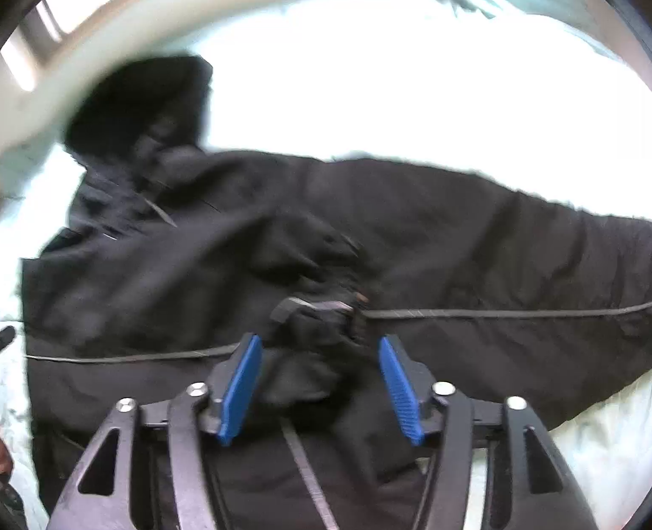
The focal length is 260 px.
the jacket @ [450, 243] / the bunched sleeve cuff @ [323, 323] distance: 12.1 cm.
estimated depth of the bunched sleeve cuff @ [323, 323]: 16.6 cm.
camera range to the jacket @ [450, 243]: 19.5 cm.
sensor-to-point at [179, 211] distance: 23.5 cm.
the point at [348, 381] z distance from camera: 16.9 cm.
